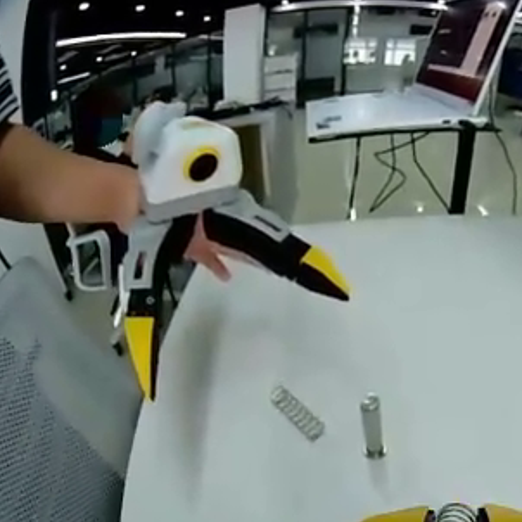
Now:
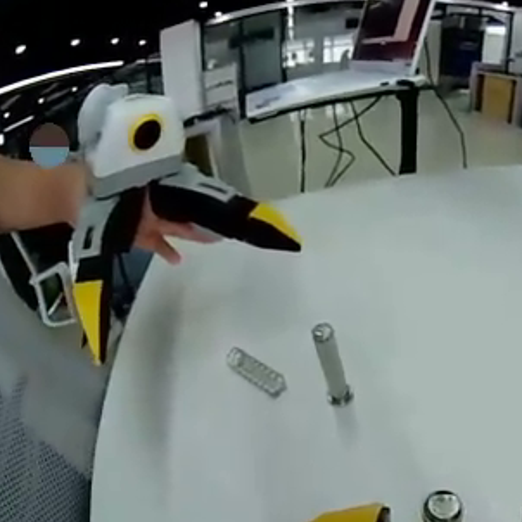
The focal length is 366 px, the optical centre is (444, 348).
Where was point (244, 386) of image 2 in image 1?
[284, 423]
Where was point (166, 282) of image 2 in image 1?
[213, 297]
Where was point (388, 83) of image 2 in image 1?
[449, 121]
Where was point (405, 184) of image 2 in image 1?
[453, 225]
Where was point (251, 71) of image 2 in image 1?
[311, 63]
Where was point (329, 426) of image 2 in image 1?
[361, 474]
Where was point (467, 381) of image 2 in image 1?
[489, 450]
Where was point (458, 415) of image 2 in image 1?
[477, 482]
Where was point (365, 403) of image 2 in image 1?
[395, 459]
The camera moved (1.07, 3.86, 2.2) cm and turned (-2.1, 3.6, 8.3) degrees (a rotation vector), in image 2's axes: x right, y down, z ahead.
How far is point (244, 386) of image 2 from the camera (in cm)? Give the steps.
Match in image 1: (284, 423)
Lens distortion: too large to triangulate
Estimated depth ≈ 22.5 cm
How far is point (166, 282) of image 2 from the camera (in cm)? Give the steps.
Match in image 1: (213, 297)
Lens distortion: too large to triangulate
Estimated depth ≈ 31.3 cm
